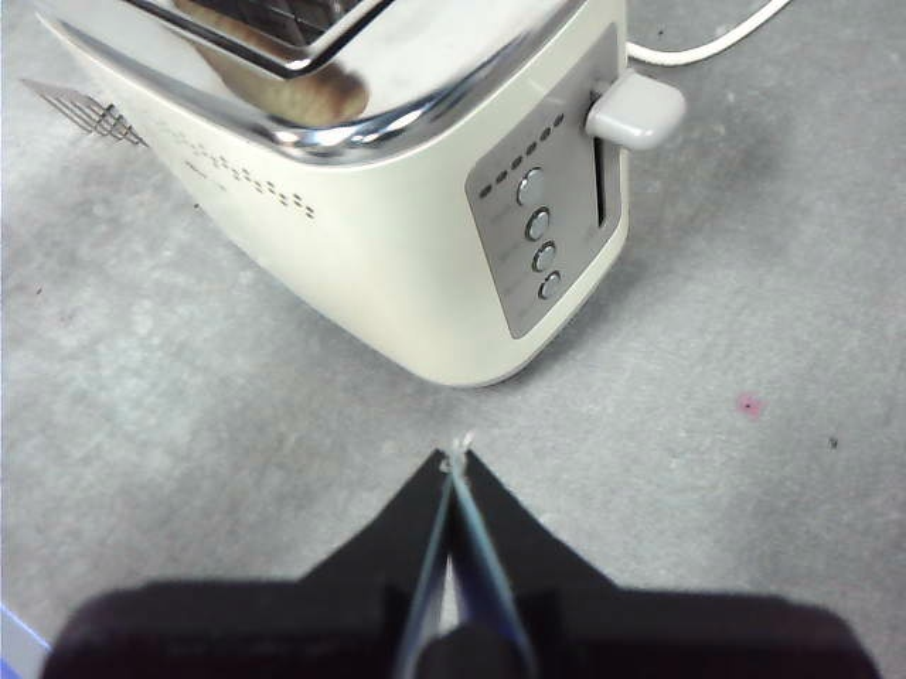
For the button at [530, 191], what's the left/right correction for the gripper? right: 2.5 cm
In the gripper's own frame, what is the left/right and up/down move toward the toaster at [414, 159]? left: 1.5 cm / up: 5.3 cm
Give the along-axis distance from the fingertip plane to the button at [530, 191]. around 12.1 cm
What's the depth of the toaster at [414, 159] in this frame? around 19.0 cm
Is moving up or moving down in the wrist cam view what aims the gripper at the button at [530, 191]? up
